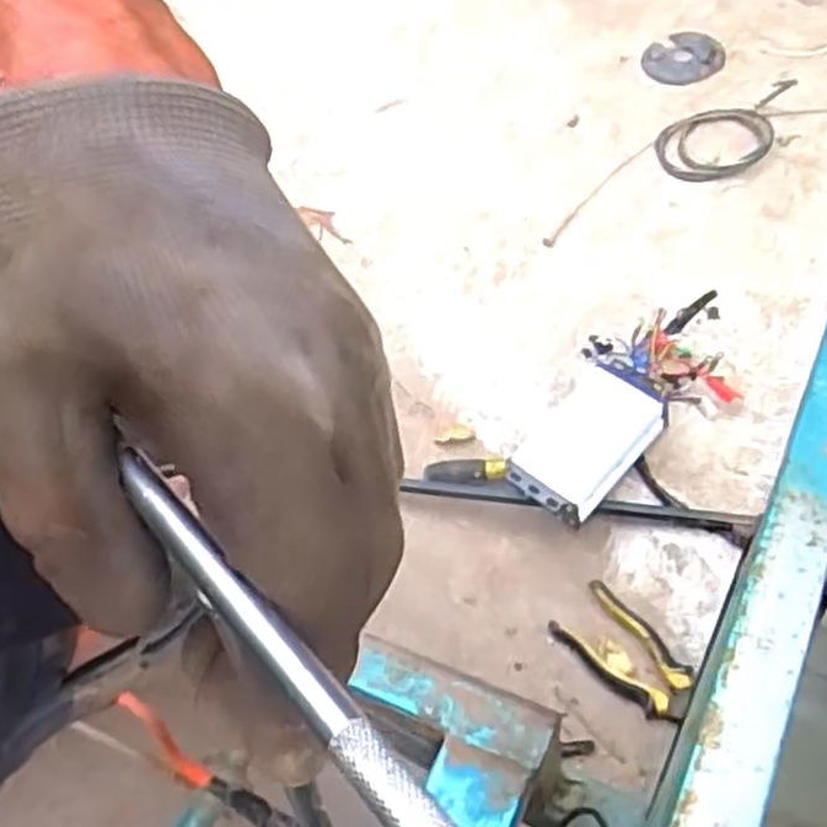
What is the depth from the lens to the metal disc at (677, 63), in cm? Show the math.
Edge pixels: (641, 69), (724, 48)
Actual span across the line of sight ≈ 12.5 cm
Apparent span = √((724 − 641)² + (69 − 48)²) = 86 px
Focal length ≈ 910 px
Distance from the camera = focal length × actual span / apparent span = 910 × 12.5 / 86 = 132.3 cm
